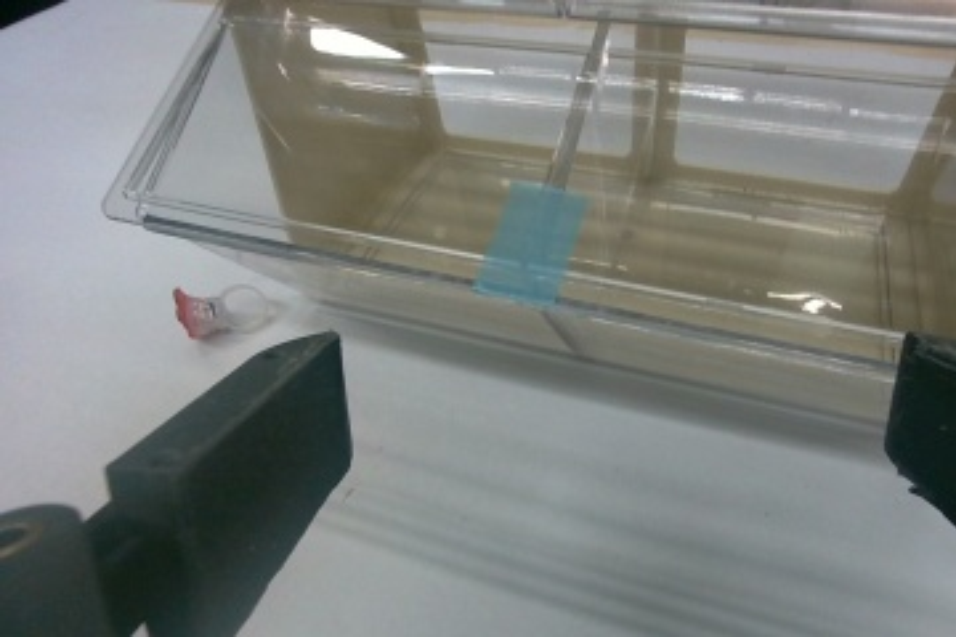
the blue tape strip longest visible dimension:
2.9 cm
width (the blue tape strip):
1.8 cm
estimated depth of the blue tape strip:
13.7 cm
